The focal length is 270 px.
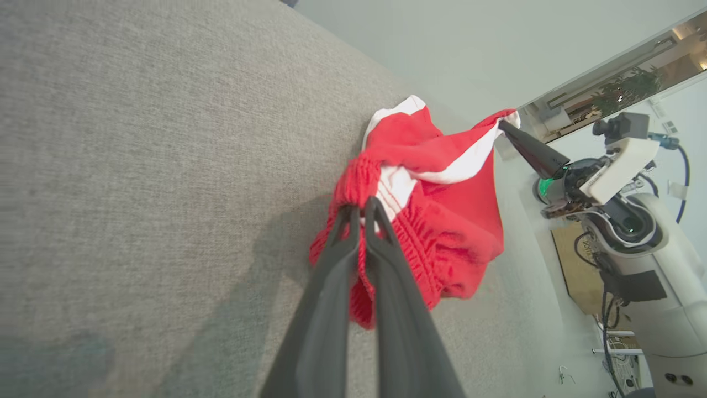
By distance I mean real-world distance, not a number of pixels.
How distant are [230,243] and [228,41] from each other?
0.141m

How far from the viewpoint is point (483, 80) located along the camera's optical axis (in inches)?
34.65

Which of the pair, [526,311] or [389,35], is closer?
[526,311]

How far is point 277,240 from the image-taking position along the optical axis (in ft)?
0.495

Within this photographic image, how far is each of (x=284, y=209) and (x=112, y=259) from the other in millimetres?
81

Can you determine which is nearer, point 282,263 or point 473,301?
point 282,263

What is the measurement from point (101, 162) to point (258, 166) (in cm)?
7.1

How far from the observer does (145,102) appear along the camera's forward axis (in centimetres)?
13.1

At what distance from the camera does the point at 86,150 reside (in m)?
0.109

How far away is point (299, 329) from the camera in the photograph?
5.5cm

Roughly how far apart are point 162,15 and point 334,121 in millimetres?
129

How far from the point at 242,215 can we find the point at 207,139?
46 millimetres

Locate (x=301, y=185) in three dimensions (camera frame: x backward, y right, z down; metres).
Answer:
(-0.175, -0.034, -0.003)

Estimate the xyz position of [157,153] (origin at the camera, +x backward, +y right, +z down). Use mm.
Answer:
(-127, -93, -17)

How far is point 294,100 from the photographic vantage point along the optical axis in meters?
0.202

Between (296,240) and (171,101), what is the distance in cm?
10.1

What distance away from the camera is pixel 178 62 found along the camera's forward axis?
0.151 metres

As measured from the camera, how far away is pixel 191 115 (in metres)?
0.144

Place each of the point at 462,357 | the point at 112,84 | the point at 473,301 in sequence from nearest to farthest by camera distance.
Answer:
the point at 112,84, the point at 462,357, the point at 473,301

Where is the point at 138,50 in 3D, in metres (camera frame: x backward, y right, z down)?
(-0.139, -0.114, -0.074)

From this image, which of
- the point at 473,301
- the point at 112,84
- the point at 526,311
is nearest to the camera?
the point at 112,84

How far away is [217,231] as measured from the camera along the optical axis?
0.132 meters

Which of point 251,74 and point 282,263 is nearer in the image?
point 282,263
